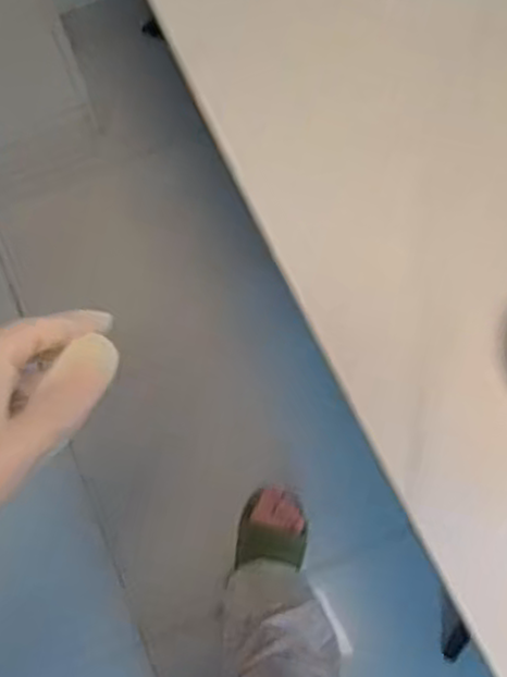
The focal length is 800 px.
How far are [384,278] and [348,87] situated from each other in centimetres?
16.9

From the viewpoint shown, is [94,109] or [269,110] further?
[94,109]

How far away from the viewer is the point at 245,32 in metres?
0.671

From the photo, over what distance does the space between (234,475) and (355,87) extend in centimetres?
80.1

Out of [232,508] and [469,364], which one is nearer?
[469,364]

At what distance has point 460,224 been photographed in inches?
25.07

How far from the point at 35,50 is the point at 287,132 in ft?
2.943

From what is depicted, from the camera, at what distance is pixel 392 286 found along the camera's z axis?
0.619 m

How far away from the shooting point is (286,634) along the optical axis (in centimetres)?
96.5

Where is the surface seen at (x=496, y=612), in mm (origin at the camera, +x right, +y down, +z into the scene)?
(169, 190, 530)

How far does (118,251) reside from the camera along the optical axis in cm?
162.2

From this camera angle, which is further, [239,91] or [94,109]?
[94,109]

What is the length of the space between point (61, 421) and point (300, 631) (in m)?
0.727

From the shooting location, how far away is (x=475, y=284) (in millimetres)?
610

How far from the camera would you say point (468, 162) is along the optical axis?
2.160ft

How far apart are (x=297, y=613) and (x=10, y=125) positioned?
3.214 ft

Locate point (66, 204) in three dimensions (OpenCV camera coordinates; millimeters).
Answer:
(-348, -246, 1576)

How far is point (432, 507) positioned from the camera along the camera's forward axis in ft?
1.833

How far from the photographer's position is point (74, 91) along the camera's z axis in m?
1.472

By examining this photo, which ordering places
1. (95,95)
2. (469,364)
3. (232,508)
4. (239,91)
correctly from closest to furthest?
(469,364) < (239,91) < (232,508) < (95,95)

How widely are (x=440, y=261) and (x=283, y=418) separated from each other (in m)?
0.750

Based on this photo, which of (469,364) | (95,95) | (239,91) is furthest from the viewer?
(95,95)

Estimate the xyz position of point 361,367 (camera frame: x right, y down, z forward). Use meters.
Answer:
(0.080, 0.023, 0.585)
